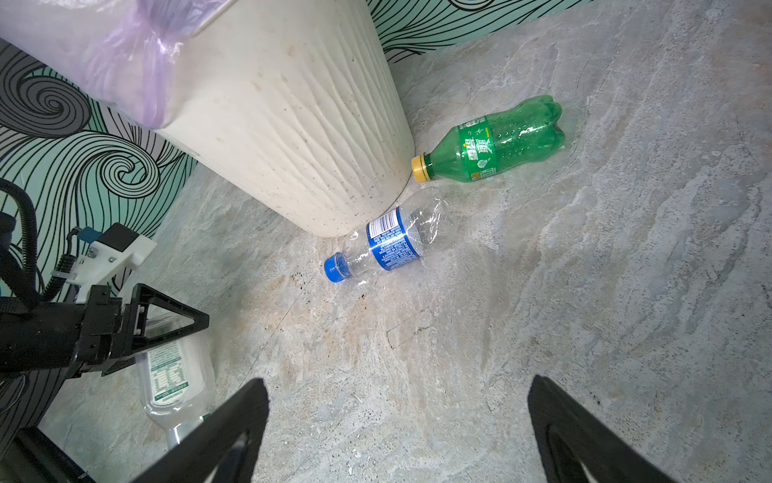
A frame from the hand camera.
fingertip-to-cream ribbed bin at pixel x=292, y=125 lateral offset (cm; positive means right): -8.6
TCP lateral offset to the green yellow-capped bottle at pixel x=493, y=146 (cm; count right as positive): 10.2
the green yellow-capped bottle at pixel x=493, y=146 vertical displacement from TCP boresight, wrist camera (cm; positive means down): -3.9
